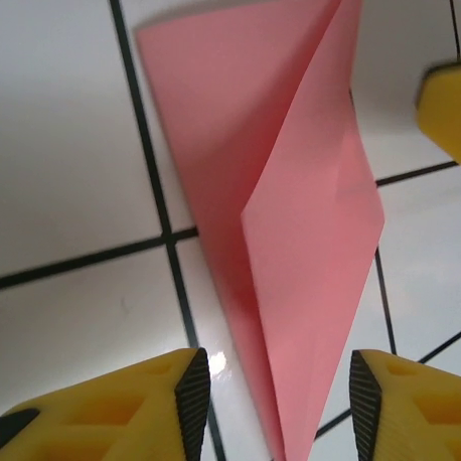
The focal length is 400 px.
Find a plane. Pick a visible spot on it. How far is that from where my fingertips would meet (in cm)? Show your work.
Where the fingertips would meet: pixel (279, 366), depth ≈ 9.4 cm
Plane: pixel (287, 229), depth ≈ 16.4 cm
Ahead = object depth - fingertip depth = 16.4 - 9.4 = 7.0 cm
Right of the fingertips ≈ 0.4 cm
Down from the fingertips ≈ -3.1 cm
Distance = √(ahead² + right² + down²) = √(7.0² + 0.4² + (-3.1)²) = 7.7 cm
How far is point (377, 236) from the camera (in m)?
0.20
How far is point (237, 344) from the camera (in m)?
0.15
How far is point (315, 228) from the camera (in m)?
0.17
